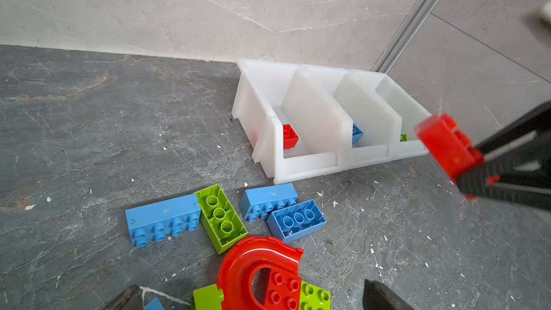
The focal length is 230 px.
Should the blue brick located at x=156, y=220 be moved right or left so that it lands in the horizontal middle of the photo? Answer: right
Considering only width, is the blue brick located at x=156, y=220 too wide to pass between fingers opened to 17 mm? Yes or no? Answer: yes
